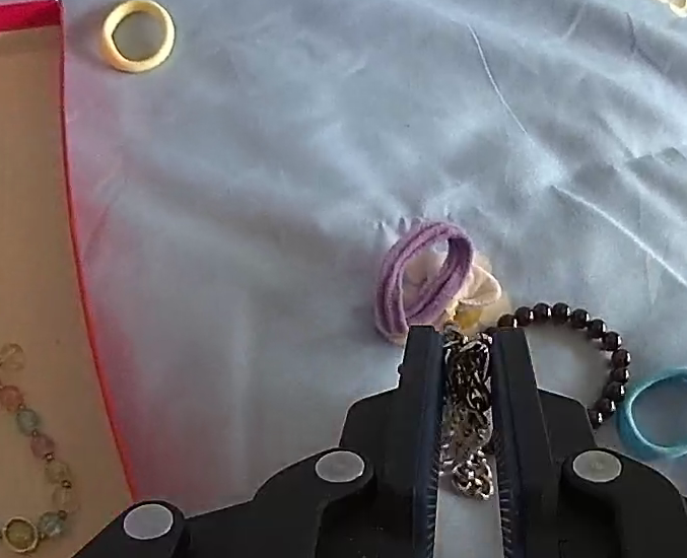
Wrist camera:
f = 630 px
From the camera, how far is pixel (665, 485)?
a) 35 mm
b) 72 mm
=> b) 72 mm
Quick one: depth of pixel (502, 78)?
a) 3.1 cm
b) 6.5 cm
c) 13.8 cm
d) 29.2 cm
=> d) 29.2 cm
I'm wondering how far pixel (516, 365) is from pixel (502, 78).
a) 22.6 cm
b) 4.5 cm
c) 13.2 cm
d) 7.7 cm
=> a) 22.6 cm
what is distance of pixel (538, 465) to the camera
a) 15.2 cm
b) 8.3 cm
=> b) 8.3 cm
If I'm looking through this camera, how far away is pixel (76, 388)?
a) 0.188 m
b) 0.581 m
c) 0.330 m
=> a) 0.188 m
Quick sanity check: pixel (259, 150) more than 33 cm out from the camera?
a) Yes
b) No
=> b) No
